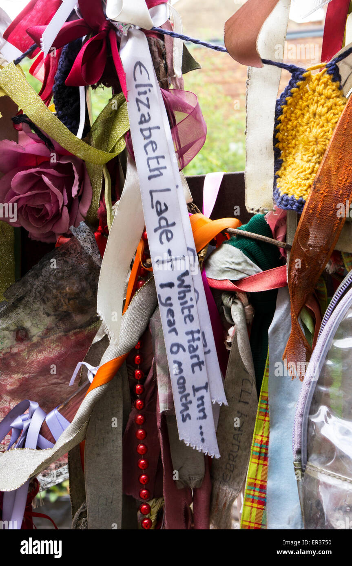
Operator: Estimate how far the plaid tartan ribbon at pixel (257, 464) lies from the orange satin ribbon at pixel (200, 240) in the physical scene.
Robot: Close to 197 millimetres.
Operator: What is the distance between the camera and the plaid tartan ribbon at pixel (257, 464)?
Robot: Maybe 583 millimetres.
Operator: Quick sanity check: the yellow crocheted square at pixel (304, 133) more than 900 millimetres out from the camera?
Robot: No
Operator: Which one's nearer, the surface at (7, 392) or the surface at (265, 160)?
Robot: The nearer one is the surface at (265, 160).
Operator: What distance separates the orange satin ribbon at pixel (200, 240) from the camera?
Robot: Maybe 590 millimetres.
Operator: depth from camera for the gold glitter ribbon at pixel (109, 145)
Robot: It's 633 millimetres away.
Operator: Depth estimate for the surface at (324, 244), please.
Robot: Estimated at 544 millimetres.
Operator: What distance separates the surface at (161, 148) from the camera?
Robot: Close to 570 millimetres.
